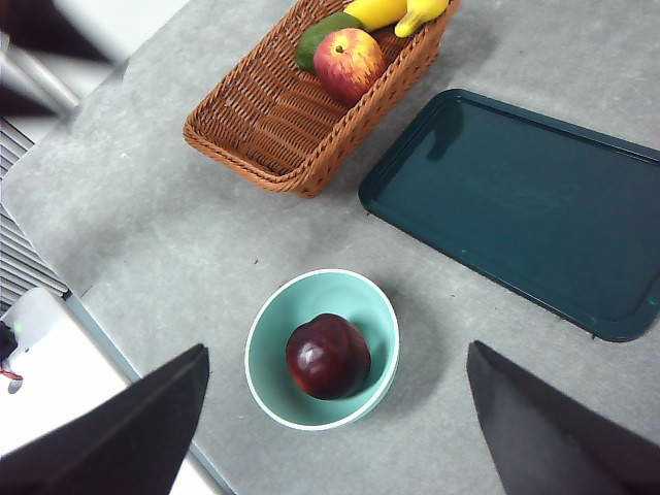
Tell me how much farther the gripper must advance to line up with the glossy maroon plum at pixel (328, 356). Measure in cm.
~16 cm

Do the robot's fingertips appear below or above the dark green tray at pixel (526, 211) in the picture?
below

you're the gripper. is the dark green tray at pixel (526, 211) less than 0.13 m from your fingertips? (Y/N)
N

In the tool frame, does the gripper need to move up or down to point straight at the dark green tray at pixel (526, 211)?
down

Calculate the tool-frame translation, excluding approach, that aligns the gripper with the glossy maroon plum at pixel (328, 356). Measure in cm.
left: 1 cm; down: 11 cm

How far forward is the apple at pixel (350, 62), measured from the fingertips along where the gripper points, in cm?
~39 cm

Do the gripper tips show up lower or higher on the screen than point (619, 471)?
higher

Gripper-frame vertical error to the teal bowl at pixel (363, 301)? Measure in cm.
down: 10 cm

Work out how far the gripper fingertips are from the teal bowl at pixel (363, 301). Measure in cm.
~25 cm

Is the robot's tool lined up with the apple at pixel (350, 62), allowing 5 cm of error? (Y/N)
N

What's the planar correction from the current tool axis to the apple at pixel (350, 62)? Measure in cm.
right: 1 cm; up: 7 cm

